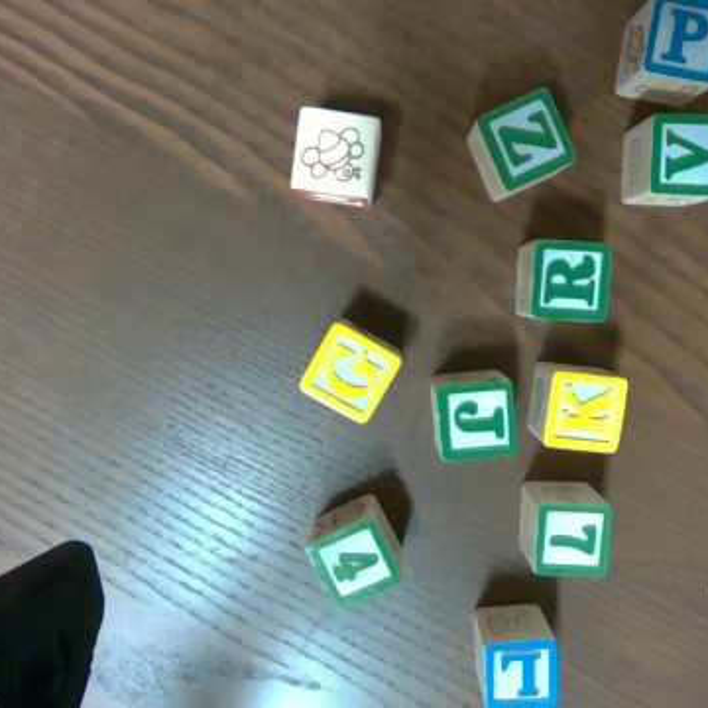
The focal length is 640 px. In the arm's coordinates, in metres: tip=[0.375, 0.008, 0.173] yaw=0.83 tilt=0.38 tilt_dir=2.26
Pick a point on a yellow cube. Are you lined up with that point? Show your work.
Yellow cube: pixel (353, 366)
Going straight down, the gripper lands at: (378, 411)
Offset right in the image ≈ -0.011 m
Offset up in the image ≈ 0.017 m
Image right, in the arm's axes = (cos(yaw), sin(yaw)) = (cos(0.83), sin(0.83)) = (0.675, 0.738)
Image up, in the arm's axes = (-sin(yaw), cos(yaw)) = (-0.738, 0.675)
Move = offset right * image right + offset up * image up = -0.011 * (0.675, 0.738) + 0.017 * (-0.738, 0.675) = (-0.020, 0.003) m
Target = tip + move = (0.375, 0.008) + (-0.020, 0.003) = (0.355, 0.011) m
Length of the move = sqrt((-0.020)^2 + 0.003^2) = 0.02022 m
Lined up (within 0.02 m)? 0.02022 >= 0.02, so no
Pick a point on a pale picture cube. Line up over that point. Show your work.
Pale picture cube: pixel (341, 136)
Going straight down, the gripper lands at: (378, 411)
Offset right in the image ≈ -0.016 m
Offset up in the image ≈ 0.103 m
Image right, in the arm's axes = (cos(yaw), sin(yaw)) = (cos(0.83), sin(0.83)) = (0.675, 0.738)
Image up, in the arm's axes = (-sin(yaw), cos(yaw)) = (-0.738, 0.675)
Move = offset right * image right + offset up * image up = -0.016 * (0.675, 0.738) + 0.103 * (-0.738, 0.675) = (-0.087, 0.058) m
Target = tip + move = (0.375, 0.008) + (-0.087, 0.058) = (0.288, 0.066) m
Length of the move = sqrt((-0.087)^2 + 0.058^2) = 0.105 m
Lined up before moving (within 0.02 m)? 0.105 >= 0.02, so no
